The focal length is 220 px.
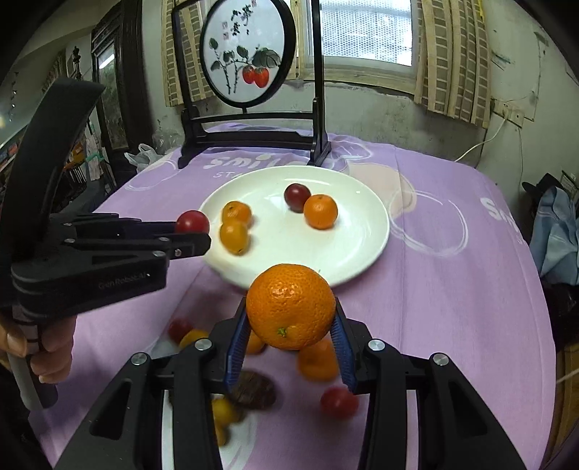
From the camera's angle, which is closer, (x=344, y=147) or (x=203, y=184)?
(x=203, y=184)

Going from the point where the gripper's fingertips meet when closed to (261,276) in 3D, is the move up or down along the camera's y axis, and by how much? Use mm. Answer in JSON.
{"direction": "up", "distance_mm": 22}

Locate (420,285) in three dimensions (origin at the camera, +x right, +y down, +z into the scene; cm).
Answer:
(14.6, 4.5, 22.0)

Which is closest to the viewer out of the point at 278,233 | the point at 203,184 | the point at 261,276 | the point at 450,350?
the point at 261,276

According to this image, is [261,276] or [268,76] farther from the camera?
[268,76]

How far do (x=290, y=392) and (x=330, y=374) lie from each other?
0.041 metres

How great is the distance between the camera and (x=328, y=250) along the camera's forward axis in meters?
0.267

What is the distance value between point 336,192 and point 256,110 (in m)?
0.945

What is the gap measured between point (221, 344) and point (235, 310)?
0.495 ft

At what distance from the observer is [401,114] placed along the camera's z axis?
0.772 meters

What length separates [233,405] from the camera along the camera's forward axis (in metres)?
0.137

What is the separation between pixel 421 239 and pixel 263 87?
381 mm

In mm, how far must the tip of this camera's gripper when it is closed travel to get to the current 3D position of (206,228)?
94

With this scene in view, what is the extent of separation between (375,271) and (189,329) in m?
0.209

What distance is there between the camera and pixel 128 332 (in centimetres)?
19.8

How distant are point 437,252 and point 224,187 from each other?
32.5 cm

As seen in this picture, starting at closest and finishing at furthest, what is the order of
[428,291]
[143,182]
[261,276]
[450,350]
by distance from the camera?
1. [261,276]
2. [450,350]
3. [428,291]
4. [143,182]

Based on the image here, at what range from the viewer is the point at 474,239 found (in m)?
0.253

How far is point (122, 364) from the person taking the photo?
0.169 m

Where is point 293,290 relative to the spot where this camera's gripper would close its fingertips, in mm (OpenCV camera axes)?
(0, -17, -33)

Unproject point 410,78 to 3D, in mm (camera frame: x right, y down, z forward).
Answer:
(504, -704, 635)

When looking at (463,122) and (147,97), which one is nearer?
(463,122)

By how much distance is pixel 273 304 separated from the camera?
0.095m

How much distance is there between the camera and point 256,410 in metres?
0.150

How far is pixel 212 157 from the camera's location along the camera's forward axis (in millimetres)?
505

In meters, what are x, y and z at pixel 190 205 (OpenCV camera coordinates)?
(-0.174, -0.071, 0.357)

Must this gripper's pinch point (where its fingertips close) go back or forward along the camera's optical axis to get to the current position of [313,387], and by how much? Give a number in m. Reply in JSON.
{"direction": "forward", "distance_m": 0.035}
